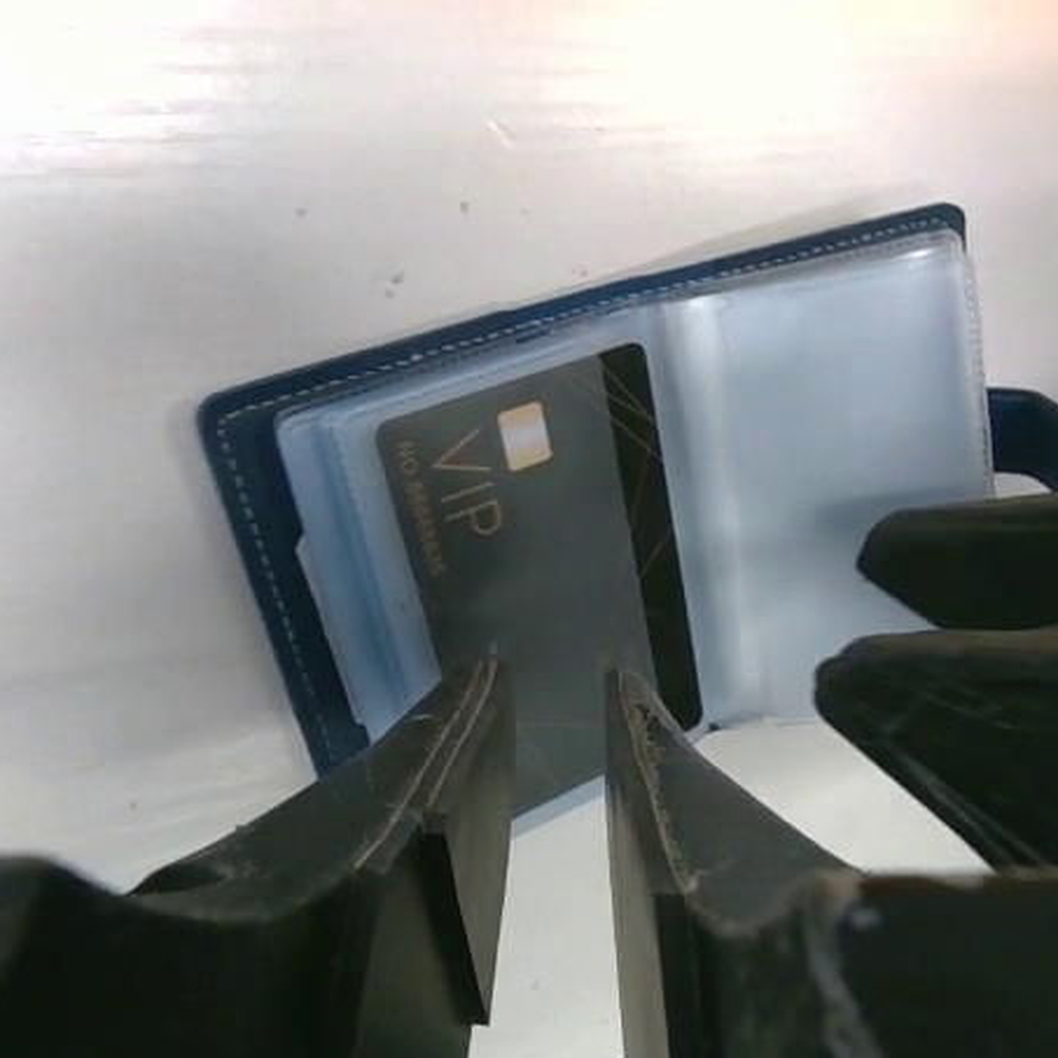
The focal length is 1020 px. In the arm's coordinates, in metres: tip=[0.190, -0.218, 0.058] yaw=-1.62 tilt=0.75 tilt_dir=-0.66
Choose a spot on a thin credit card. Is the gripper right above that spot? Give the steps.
Thin credit card: at (526, 484)
Spot straight below the gripper: (458, 605)
Gap right in the picture: about 0.014 m
Gap up in the picture: about 0.021 m
Picture right, in the arm's axes = (cos(yaw), sin(yaw)) = (cos(-1.62), sin(-1.62)) = (-0.049, -0.999)
Picture up, in the arm's axes = (-sin(yaw), cos(yaw)) = (0.999, -0.049)
Move = gap right * picture right + gap up * picture up = 0.014 * (-0.049, -0.999) + 0.021 * (0.999, -0.049) = (0.020, -0.015) m
Target = tip + move = (0.190, -0.218) + (0.020, -0.015) = (0.210, -0.233) m
Distance to move = sqrt(0.020^2 + (-0.015)^2) = 0.025 m
Lined up (within 0.02 m)? 0.025 >= 0.02, so no
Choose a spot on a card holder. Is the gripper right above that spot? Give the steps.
Card holder: at (809, 414)
Spot straight below the gripper: (458, 605)
Gap right in the picture: about 0.077 m
Gap up in the picture: about 0.030 m
Picture right, in the arm's axes = (cos(yaw), sin(yaw)) = (cos(-1.62), sin(-1.62)) = (-0.049, -0.999)
Picture up, in the arm's axes = (-sin(yaw), cos(yaw)) = (0.999, -0.049)
Move = gap right * picture right + gap up * picture up = 0.077 * (-0.049, -0.999) + 0.030 * (0.999, -0.049) = (0.026, -0.078) m
Target = tip + move = (0.190, -0.218) + (0.026, -0.078) = (0.216, -0.296) m
Distance to move = sqrt(0.026^2 + (-0.078)^2) = 0.082 m
Lined up (within 0.02 m)? 0.082 >= 0.02, so no
